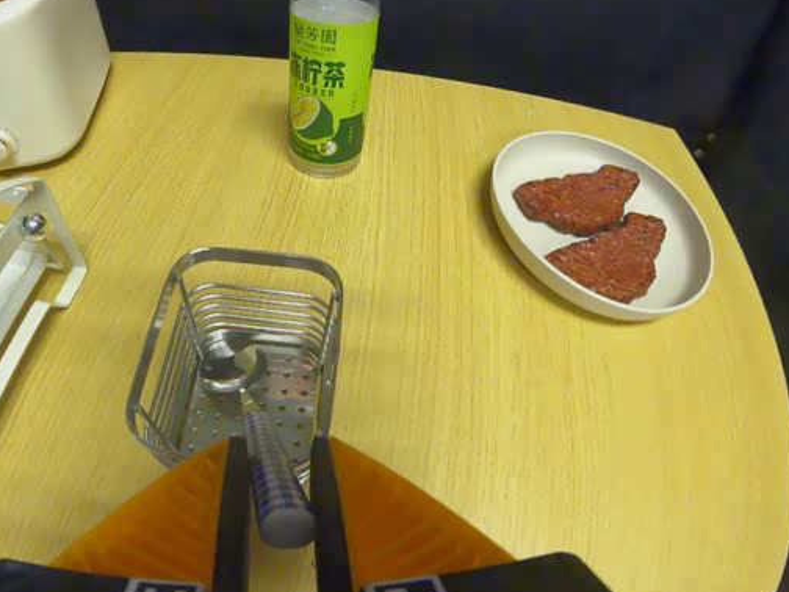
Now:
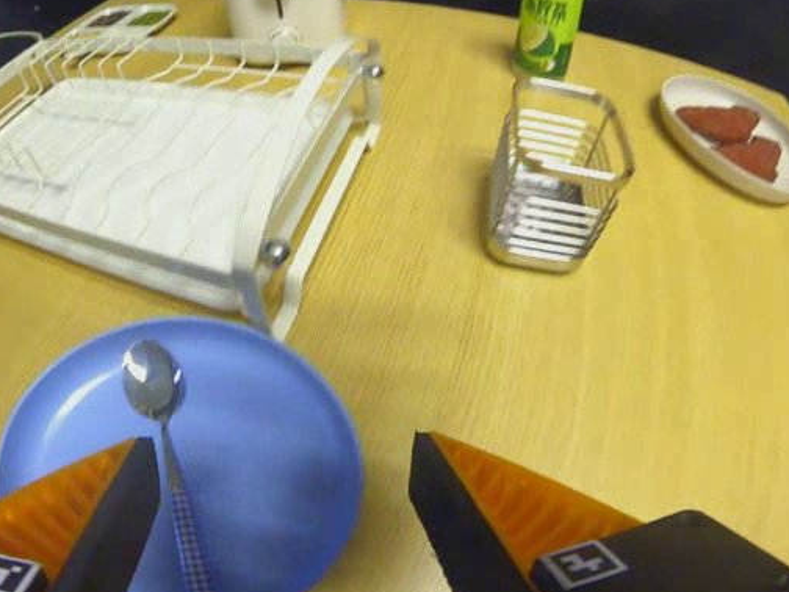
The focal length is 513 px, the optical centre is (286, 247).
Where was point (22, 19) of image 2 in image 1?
out of view
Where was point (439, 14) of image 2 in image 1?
[219, 68]
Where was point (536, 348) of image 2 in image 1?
out of view
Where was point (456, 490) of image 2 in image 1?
on the gripper
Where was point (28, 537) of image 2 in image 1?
on the gripper
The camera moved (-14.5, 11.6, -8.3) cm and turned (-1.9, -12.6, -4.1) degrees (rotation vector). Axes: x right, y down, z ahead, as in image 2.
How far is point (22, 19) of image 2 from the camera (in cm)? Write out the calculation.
Match in image 1: out of view, so can't triangulate
Depth by eye: about 89.0 cm
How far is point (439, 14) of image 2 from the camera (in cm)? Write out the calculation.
Match in image 1: (219, 68)
Lens distortion: too large to triangulate
Depth by eye: about 60.2 cm
